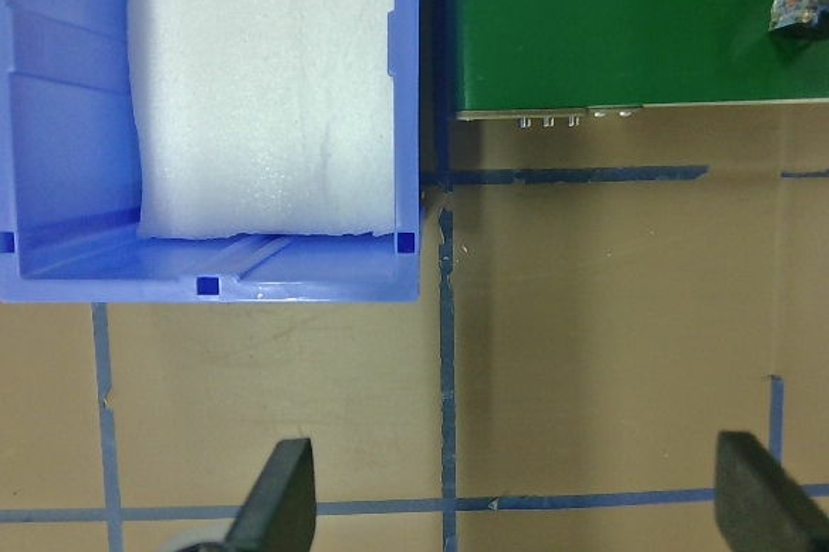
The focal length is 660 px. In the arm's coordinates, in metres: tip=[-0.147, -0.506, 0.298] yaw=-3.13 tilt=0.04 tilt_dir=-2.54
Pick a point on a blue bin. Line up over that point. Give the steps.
Blue bin: at (71, 180)
Spot straight below the gripper: (464, 259)
Error right in the picture ≈ -0.213 m
Error up in the picture ≈ 0.063 m
Picture right, in the arm's axes = (cos(yaw), sin(yaw)) = (cos(-3.13), sin(-3.13)) = (-1.000, -0.012)
Picture up, in the arm's axes = (-sin(yaw), cos(yaw)) = (0.012, -1.000)
Move = error right · picture right + error up · picture up = -0.213 · (-1.000, -0.012) + 0.063 · (0.012, -1.000) = (0.214, -0.060) m
Goal = tip + move = (-0.147, -0.506) + (0.214, -0.060) = (0.067, -0.566) m
Length of the move = √(0.214² + (-0.060)²) = 0.222 m
Lined up to begin with (within 0.02 m)? 0.222 ≥ 0.02, so no
